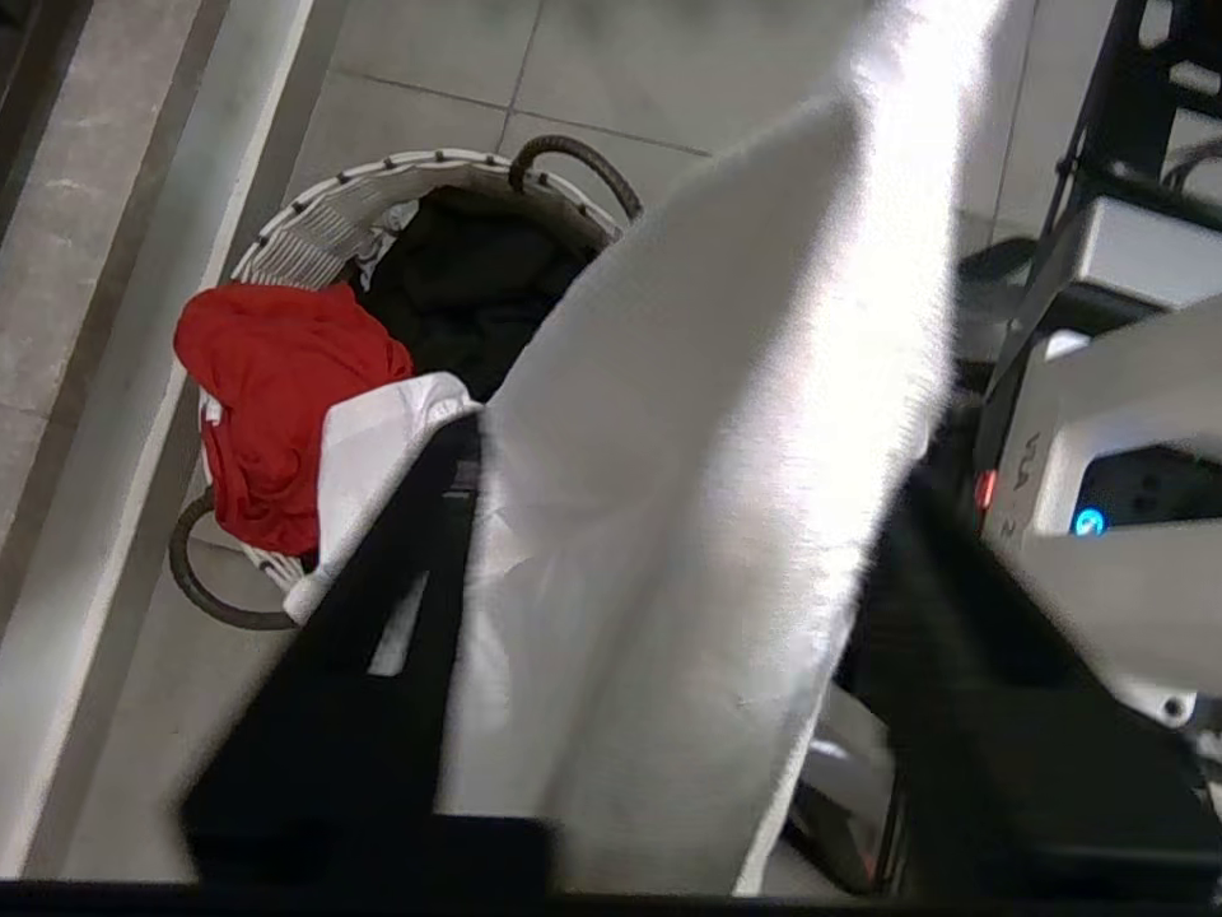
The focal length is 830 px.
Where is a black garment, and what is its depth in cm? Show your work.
Pixel: (475, 271)
Edge pixels: (411, 357), (519, 210)
Apparent span = √((519 − 411)² + (357 − 210)²) = 182 px
Real span ≈ 14.1 cm
Depth = focal length × real span / apparent span = 830 × 14.1 / 182 = 64.3 cm
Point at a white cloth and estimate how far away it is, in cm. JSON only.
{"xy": [385, 422], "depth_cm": 59.7}
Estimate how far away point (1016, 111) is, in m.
1.018
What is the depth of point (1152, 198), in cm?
49.5
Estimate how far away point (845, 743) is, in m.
0.642
